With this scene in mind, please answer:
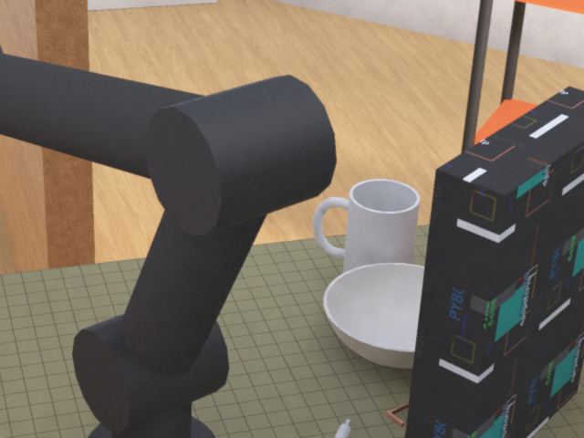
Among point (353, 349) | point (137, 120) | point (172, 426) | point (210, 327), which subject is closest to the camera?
point (137, 120)

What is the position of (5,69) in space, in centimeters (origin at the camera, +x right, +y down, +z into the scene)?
(-21.8, -11.4, 101.4)

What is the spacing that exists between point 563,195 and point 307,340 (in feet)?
1.120

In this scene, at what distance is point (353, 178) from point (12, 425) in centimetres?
210.6

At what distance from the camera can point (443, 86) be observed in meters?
3.684

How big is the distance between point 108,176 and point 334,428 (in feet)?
6.748

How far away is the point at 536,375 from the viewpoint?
111.0 cm

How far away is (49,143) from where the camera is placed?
97.2cm

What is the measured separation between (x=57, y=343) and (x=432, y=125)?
2.325m

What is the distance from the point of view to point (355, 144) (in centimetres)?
334.5

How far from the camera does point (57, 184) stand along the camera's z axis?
2013 millimetres

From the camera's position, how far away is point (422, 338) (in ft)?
3.381

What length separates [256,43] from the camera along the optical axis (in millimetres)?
3886

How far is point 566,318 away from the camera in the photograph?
112.1 centimetres

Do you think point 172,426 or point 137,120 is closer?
point 137,120

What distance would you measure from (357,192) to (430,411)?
0.335 metres

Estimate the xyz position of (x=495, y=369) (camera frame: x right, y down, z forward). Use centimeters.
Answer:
(15.8, 11.7, 103.2)

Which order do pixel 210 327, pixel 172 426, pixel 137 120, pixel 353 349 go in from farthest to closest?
pixel 353 349 > pixel 172 426 > pixel 210 327 > pixel 137 120

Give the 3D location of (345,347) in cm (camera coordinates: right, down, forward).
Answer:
(5.1, 12.2, 126.0)

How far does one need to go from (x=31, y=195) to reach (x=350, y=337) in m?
1.143

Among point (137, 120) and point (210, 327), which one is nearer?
point (137, 120)

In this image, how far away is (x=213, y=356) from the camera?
1.011 meters
